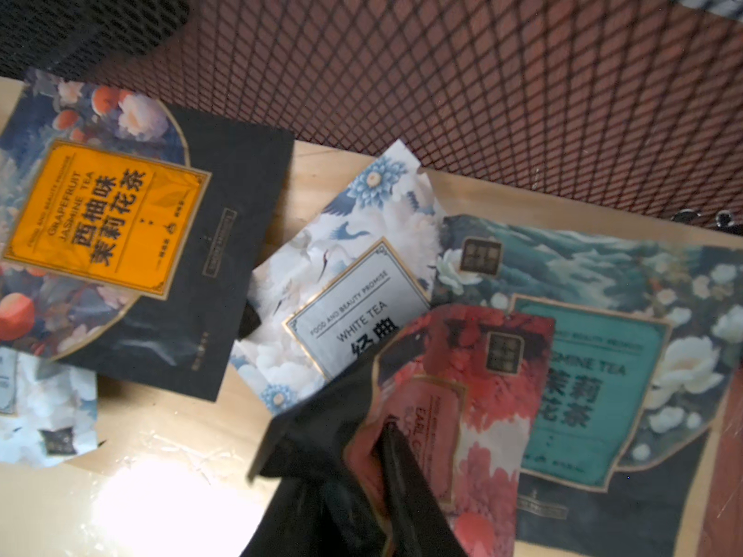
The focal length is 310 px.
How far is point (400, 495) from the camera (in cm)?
6.4
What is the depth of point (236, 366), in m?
0.097
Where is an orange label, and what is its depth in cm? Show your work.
Location: (111, 207)
Edges: (29, 195), (186, 236)
Size in the image = sqrt((186 - 29)**2 + (236 - 195)**2) = 162 px
Real size ~ 5.3 cm
Distance from the camera = focal length * real size / size in the image = 310 * 5.3 / 162 = 10.1 cm
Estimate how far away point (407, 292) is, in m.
0.094
